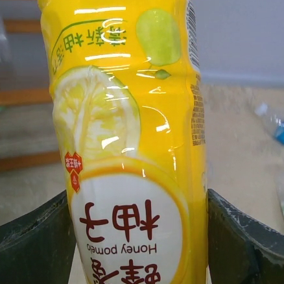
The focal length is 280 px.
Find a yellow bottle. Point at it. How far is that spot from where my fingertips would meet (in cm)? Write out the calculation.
Where the fingertips would meet: pixel (141, 194), depth ≈ 14.8 cm
Yellow bottle: pixel (130, 139), depth ≈ 9.5 cm
Forward = object depth − fingertip depth = 9.5 − 14.8 = -5.3 cm
Right of the fingertips ≈ -0.1 cm
Down from the fingertips ≈ -2.7 cm
Total distance = √(forward² + right² + down²) = √((-5.3)² + (-0.1)² + (-2.7)²) = 5.9 cm
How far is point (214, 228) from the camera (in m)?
0.115
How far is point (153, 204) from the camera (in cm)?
9.9
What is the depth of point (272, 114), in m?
0.684
